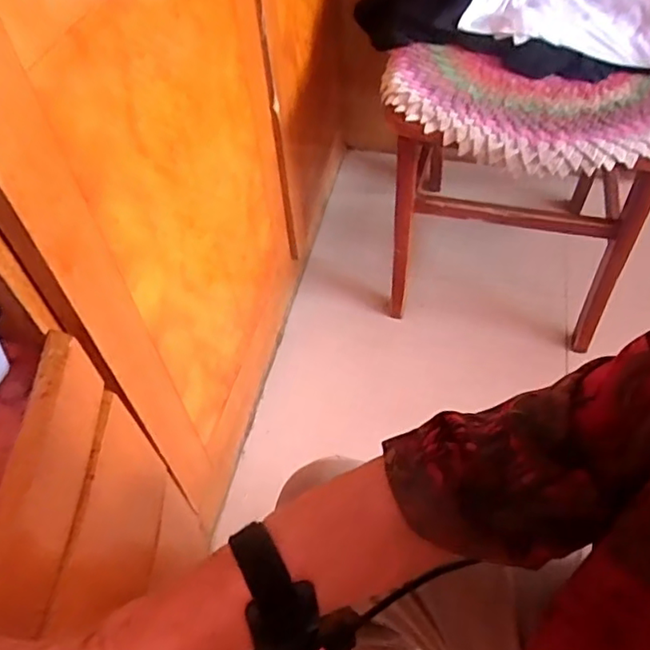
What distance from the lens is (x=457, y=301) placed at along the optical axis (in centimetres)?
105.1

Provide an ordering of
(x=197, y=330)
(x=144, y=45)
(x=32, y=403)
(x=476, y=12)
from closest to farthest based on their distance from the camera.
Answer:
(x=32, y=403)
(x=144, y=45)
(x=197, y=330)
(x=476, y=12)

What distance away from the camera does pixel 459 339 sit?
40.81 inches

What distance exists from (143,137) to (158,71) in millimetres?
61

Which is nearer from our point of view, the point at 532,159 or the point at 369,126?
the point at 532,159

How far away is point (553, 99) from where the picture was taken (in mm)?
726

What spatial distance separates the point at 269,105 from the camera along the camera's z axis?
0.781 m

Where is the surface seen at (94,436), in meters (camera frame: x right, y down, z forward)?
(-0.189, 0.092, 0.513)

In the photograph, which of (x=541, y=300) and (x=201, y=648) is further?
(x=541, y=300)

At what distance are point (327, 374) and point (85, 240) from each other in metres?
0.607

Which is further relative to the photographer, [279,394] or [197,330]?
[279,394]

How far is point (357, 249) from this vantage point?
3.696 feet

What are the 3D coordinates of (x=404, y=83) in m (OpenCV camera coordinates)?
(0.101, -0.302, 0.757)

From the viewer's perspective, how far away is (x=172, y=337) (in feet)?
2.094

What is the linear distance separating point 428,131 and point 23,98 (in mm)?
471

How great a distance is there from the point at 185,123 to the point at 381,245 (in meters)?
0.607

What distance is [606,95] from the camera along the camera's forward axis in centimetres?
72.4

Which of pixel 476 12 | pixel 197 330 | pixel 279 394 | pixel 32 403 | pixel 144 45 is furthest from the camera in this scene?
pixel 279 394

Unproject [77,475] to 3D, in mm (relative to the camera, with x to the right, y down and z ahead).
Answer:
(-188, 115, 474)

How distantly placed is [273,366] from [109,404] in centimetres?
50.0

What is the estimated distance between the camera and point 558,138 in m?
0.691

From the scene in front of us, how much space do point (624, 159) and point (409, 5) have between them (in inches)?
14.10

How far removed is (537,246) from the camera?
1010 mm
